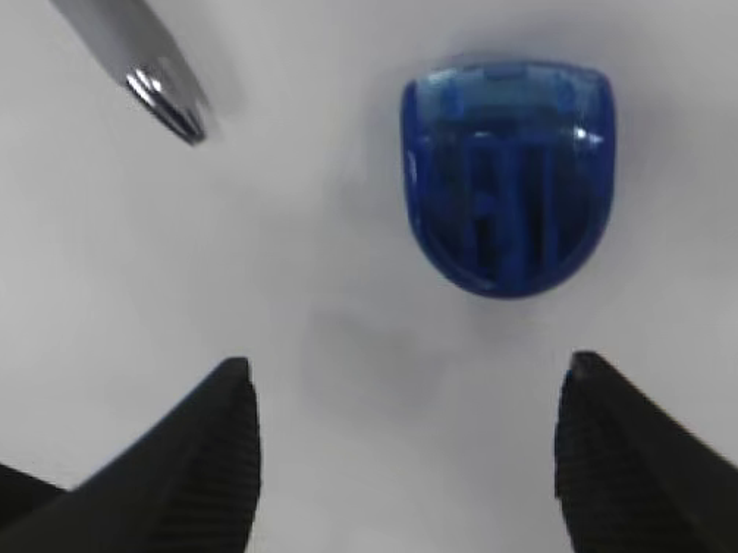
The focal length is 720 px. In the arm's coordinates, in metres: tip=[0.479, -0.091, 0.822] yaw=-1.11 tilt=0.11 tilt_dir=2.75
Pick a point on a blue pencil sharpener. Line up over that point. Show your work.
Blue pencil sharpener: at (509, 178)
Going straight down, the gripper lands at: (414, 265)
Offset right in the image ≈ 0.017 m
Offset up in the image ≈ 0.027 m
Image right, in the arm's axes = (cos(yaw), sin(yaw)) = (cos(-1.11), sin(-1.11)) = (0.445, -0.896)
Image up, in the arm's axes = (-sin(yaw), cos(yaw)) = (0.896, 0.445)
Move = offset right × image right + offset up × image up = 0.017 × (0.445, -0.896) + 0.027 × (0.896, 0.445) = (0.032, -0.003) m
Goal = tip + move = (0.479, -0.091) + (0.032, -0.003) = (0.511, -0.094) m
Distance to move = √(0.032² + (-0.003)²) = 0.032 m
Already lined up (within 0.02 m)? 0.032 ≥ 0.02, so no
